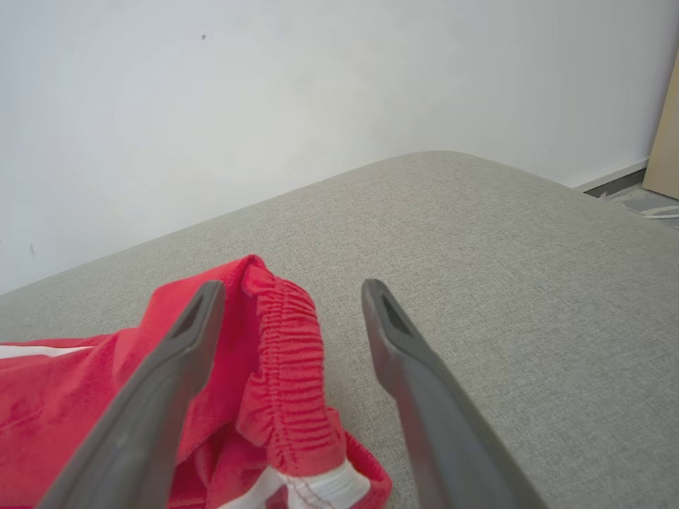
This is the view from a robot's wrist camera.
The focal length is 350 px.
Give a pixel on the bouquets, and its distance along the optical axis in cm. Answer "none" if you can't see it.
none
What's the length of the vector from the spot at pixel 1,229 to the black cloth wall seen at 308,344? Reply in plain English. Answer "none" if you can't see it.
none
